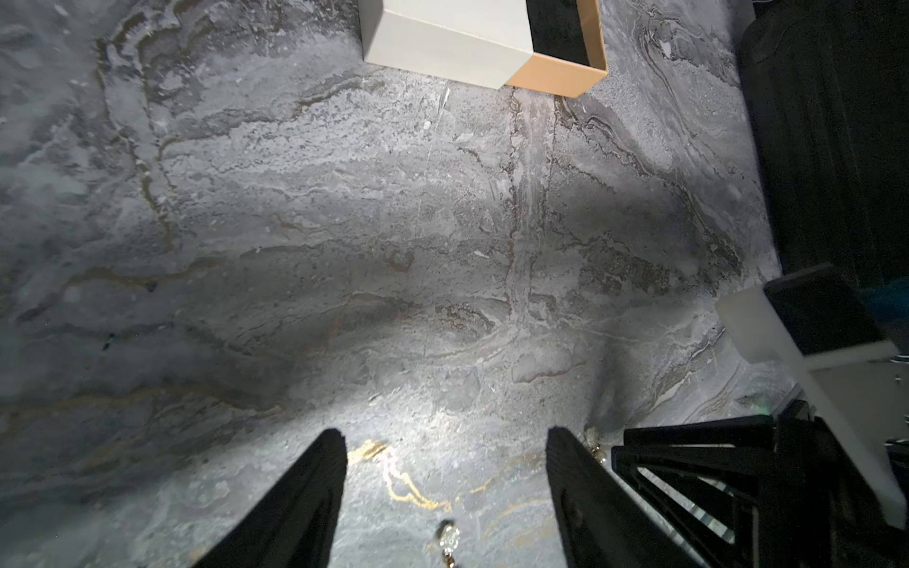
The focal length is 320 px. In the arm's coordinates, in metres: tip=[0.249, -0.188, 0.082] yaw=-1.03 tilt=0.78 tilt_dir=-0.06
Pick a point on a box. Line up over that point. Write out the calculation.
Box: pixel (462, 40)
Going straight down, the gripper lands at: (376, 397)
Gap right in the picture ≈ 0.029 m
Gap up in the picture ≈ 0.171 m
Picture right, in the arm's axes = (cos(yaw), sin(yaw)) = (cos(-1.03), sin(-1.03)) = (0.515, -0.857)
Picture up, in the arm's axes = (-sin(yaw), cos(yaw)) = (0.857, 0.515)
Move = gap right × picture right + gap up × picture up = 0.029 × (0.515, -0.857) + 0.171 × (0.857, 0.515) = (0.161, 0.063) m
New position = tip + move = (0.249, -0.188) + (0.161, 0.063) = (0.410, -0.125) m
Distance to move = √(0.161² + 0.063²) = 0.173 m
Already lined up (within 0.02 m)? 0.173 ≥ 0.02, so no
